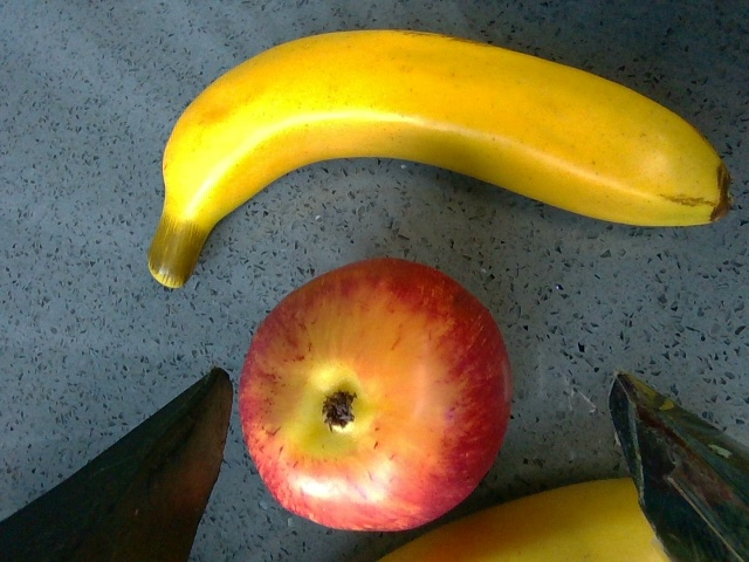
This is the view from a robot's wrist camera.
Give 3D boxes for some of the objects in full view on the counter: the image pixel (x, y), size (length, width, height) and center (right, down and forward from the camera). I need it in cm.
1. yellow banana: [576, 141]; [18.3, 7.2, 3.9]; [0.6, -4.3, 15.9] cm

